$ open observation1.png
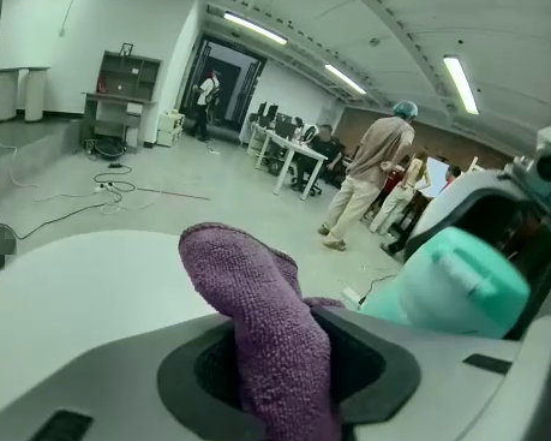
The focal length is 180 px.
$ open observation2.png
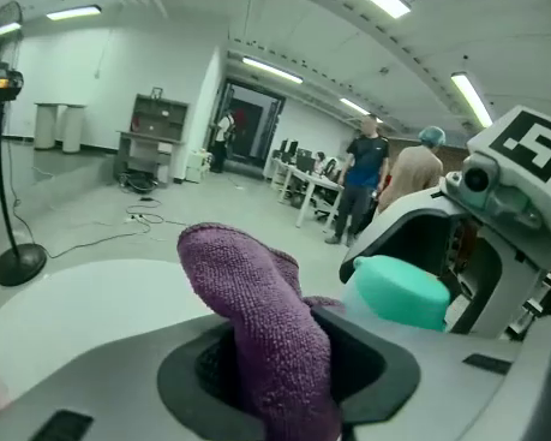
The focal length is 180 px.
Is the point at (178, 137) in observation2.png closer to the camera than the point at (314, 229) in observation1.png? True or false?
false
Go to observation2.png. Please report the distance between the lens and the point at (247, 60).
about 8.8 feet
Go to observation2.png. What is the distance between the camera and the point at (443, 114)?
about 8.1 feet
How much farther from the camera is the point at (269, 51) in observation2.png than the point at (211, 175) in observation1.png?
1.4 feet
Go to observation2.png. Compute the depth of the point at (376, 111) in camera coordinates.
about 12.4 feet
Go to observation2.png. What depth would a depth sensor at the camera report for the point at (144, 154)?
about 8.1 feet
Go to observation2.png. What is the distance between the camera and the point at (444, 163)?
about 10.1 feet
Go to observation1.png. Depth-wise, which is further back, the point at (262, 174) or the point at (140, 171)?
the point at (262, 174)
